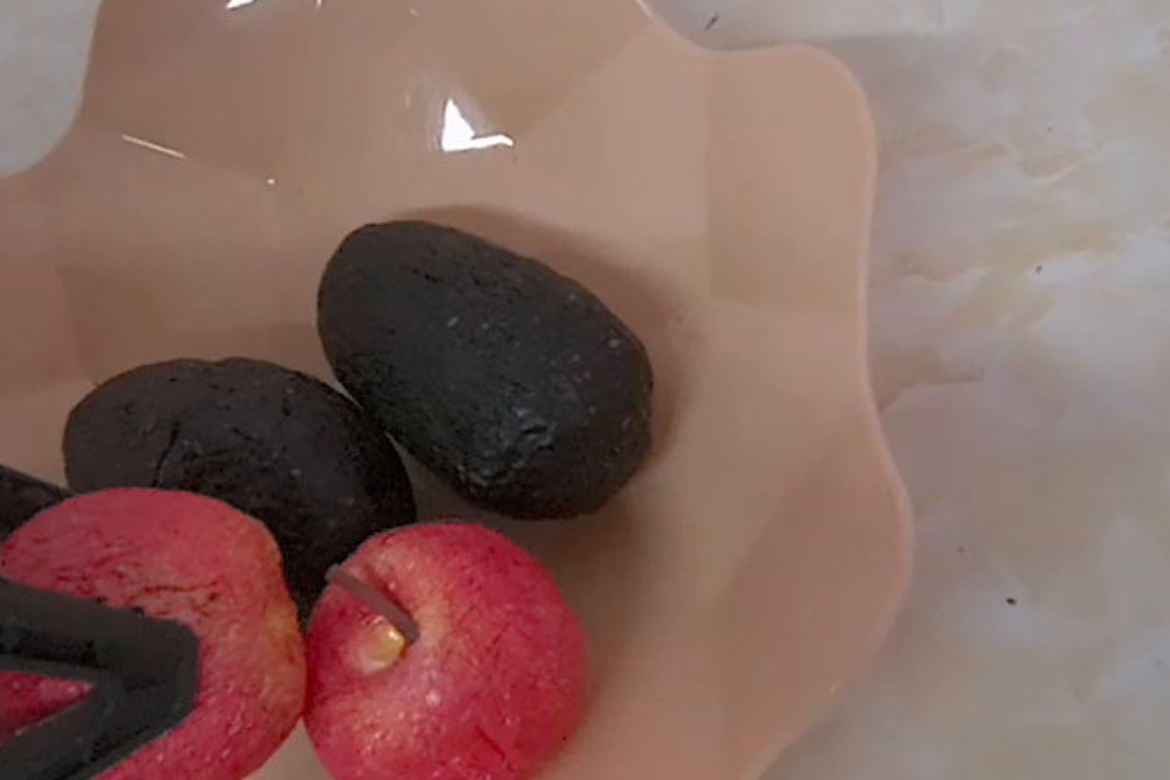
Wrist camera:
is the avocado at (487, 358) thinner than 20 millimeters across No.
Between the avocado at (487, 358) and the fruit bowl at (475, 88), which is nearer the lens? The avocado.
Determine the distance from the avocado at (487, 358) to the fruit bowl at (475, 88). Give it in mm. About 87 millimeters.
